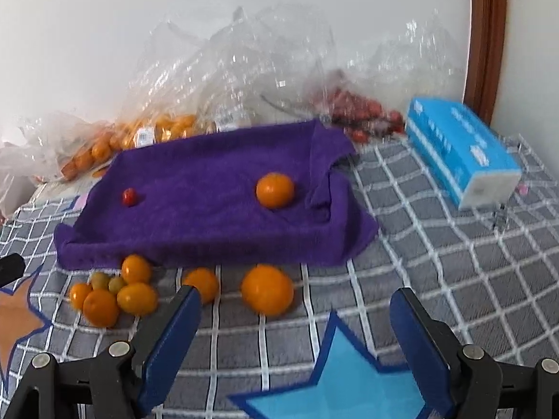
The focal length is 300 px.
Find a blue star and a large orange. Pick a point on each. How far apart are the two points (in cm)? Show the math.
Blue star: pixel (338, 414), depth ≈ 17.2 cm
Large orange: pixel (267, 288), depth ≈ 22.4 cm
Gap across the image ≈ 9.9 cm
Depth gap = 22.4 - 17.2 = 5.2 cm
Distance = sqrt(gap across the image^2 + depth gap^2) = sqrt(9.9^2 + 5.2^2) = 11.2 cm
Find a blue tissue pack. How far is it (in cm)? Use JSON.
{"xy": [463, 151], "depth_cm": 27.6}
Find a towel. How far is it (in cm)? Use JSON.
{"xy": [213, 199], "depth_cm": 35.2}
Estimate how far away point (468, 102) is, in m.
0.525
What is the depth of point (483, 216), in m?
0.283
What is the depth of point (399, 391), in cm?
17.8
